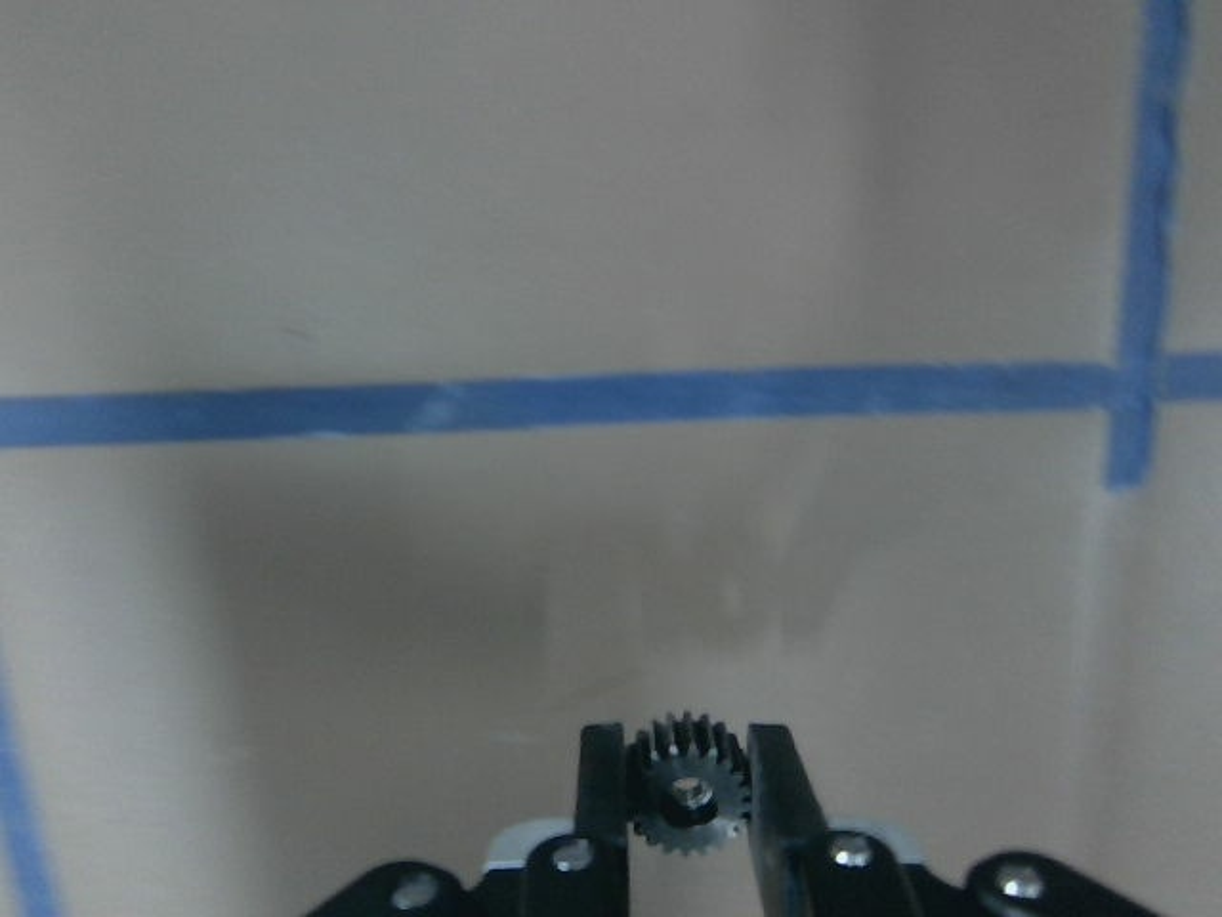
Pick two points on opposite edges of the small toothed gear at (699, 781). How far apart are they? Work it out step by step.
True size: about 1.8 cm
Edges: (635, 786), (748, 778)
Apparent size = sqrt((748 - 635)^2 + (786 - 778)^2) = 113 px
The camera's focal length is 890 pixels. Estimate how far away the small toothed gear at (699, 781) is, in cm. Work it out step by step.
Distance = focal length * true size / apparent size = 890 * 1.8 / 113 = 14.2 cm
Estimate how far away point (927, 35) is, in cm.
16.0
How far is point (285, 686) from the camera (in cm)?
18.9
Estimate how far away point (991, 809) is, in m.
0.20
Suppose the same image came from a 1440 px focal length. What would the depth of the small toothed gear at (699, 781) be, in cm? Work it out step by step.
Distance = focal length * true size / apparent size = 1440 * 1.8 / 113 = 22.9 cm
